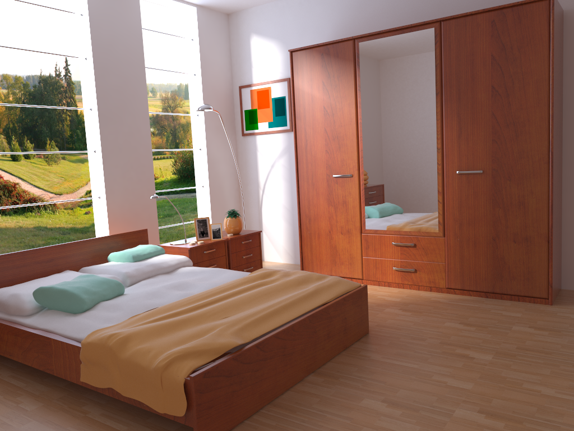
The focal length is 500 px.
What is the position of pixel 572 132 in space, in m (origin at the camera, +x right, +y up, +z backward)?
(2.03, 0.59, -3.53)

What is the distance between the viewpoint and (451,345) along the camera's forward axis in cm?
273

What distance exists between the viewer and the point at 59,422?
2.12 metres

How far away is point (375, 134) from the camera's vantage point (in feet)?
12.8

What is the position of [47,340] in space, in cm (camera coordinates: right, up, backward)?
(-114, -60, -238)

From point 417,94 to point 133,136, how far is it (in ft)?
7.71

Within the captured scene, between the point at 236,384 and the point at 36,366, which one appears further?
the point at 36,366

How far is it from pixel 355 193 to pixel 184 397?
2570 mm

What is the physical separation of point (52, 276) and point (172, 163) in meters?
3.66

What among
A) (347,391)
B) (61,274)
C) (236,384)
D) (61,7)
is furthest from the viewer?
(61,7)

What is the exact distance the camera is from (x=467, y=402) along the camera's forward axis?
2104 mm

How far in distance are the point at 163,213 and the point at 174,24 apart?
2502 millimetres

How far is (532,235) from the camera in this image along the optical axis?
334cm

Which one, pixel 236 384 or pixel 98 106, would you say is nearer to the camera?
pixel 236 384

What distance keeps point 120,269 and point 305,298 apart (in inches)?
54.8

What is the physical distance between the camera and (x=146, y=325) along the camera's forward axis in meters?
2.27

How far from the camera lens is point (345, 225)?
13.6 ft

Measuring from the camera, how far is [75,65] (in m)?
5.88

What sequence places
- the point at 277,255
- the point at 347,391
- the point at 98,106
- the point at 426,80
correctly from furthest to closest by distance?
the point at 277,255
the point at 98,106
the point at 426,80
the point at 347,391

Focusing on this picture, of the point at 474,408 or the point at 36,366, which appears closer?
the point at 474,408

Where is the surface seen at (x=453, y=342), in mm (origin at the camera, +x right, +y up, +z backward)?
(929, -707, -2770)

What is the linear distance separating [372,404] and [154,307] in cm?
126

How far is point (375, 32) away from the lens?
12.4ft
